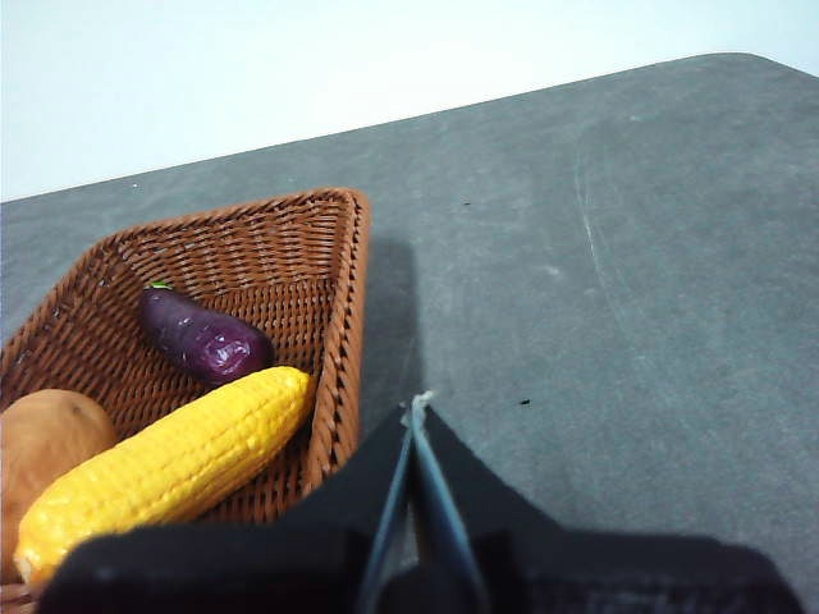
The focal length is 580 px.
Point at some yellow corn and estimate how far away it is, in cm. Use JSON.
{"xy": [186, 461], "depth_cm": 21.9}
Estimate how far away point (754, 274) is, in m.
0.341
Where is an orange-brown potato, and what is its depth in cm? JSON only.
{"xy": [55, 429], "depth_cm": 23.3}
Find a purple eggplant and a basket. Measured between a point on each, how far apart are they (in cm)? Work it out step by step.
Purple eggplant: pixel (214, 346), depth ≈ 28.2 cm
Basket: pixel (279, 262), depth ≈ 40.4 cm
Offset in the image plane ≈ 5.0 cm
Depth offset = 40.4 − 28.2 = 12.2 cm
Distance = √(offset in the image plane² + depth offset²) = √(5.0² + 12.2²) = 13.2 cm
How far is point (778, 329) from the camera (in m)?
0.300
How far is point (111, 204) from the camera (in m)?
0.648
